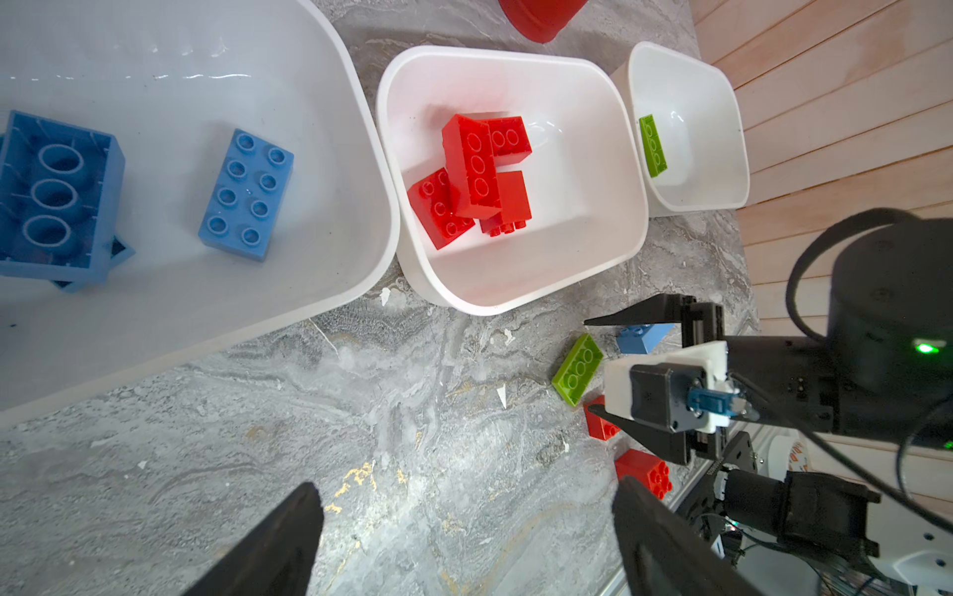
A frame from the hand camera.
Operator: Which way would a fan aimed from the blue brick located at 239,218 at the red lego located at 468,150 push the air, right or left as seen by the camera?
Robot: Right
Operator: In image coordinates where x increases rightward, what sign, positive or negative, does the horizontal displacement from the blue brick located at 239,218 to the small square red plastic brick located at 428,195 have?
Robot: Positive
